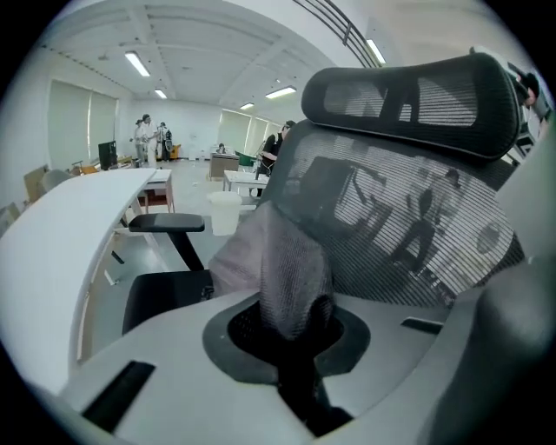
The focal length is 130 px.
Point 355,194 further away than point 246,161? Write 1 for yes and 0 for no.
0
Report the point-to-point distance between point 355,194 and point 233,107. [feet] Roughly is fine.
~22 feet
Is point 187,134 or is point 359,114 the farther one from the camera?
point 187,134
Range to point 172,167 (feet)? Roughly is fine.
~12 feet
